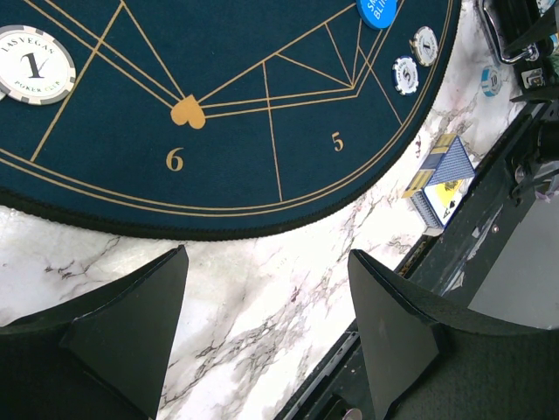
How far forward of the tool tip is the blue-edged chip located at [377, 13], along the tool axis in metres? Roughly is fine. Leave out the unit.
0.27

For alignment with the blue-edged chip located at [377, 13], what lateral step should the arm take in metres? Roughly is fine. Leave out the unit. Positive means right.
0.10

How far must you still advance to be level with the whitish poker chip located at [37, 69] in metres? Roughly is fine. Leave out the unit.
0.10

